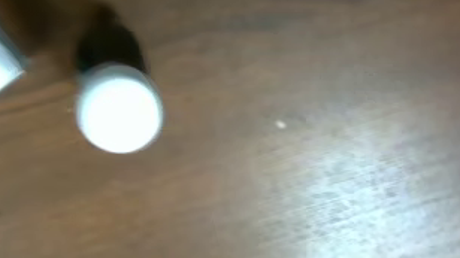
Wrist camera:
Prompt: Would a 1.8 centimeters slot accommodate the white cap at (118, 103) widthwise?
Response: no

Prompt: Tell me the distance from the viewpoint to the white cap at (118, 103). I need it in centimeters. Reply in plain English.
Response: About 17.1 centimeters from the camera.

